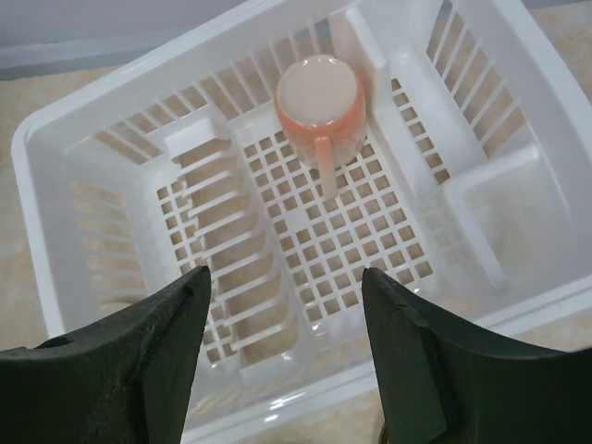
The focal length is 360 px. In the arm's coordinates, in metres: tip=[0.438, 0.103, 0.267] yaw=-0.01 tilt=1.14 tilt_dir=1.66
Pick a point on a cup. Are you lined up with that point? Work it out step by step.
Cup: at (319, 92)
Where the gripper would land if it went straight down: (337, 301)
Offset right in the image ≈ -0.003 m
Offset up in the image ≈ 0.177 m
Image right, in the arm's axes = (cos(yaw), sin(yaw)) = (cos(-0.01), sin(-0.01)) = (1.000, -0.010)
Image up, in the arm's axes = (-sin(yaw), cos(yaw)) = (0.010, 1.000)
Move = offset right * image right + offset up * image up = -0.003 * (1.000, -0.010) + 0.177 * (0.010, 1.000) = (-0.001, 0.177) m
New position = tip + move = (0.438, 0.103) + (-0.001, 0.177) = (0.437, 0.280) m
Length of the move = sqrt((-0.001)^2 + 0.177^2) = 0.177 m
Lined up (within 0.02 m)? 0.177 >= 0.02, so no
